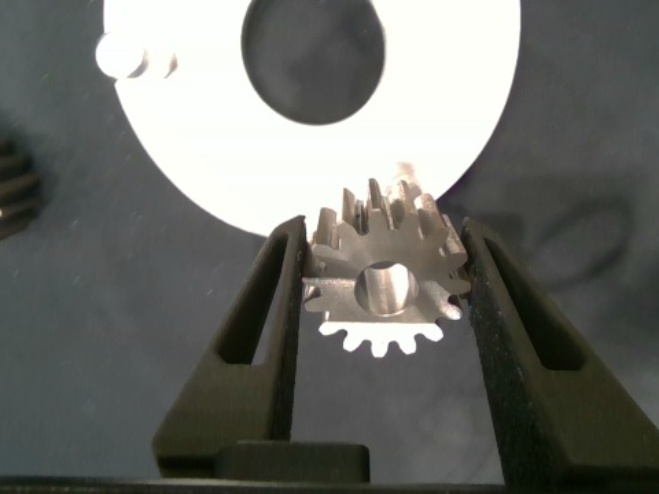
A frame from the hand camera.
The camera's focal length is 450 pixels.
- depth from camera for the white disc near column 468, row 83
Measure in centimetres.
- 15.3 centimetres
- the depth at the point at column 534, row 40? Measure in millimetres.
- 154 millimetres
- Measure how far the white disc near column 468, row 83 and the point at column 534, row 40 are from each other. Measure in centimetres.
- 2.9 centimetres
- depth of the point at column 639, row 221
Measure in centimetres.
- 17.7 centimetres
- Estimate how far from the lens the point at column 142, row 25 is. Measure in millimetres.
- 151 millimetres
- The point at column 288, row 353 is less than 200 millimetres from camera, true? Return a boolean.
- true
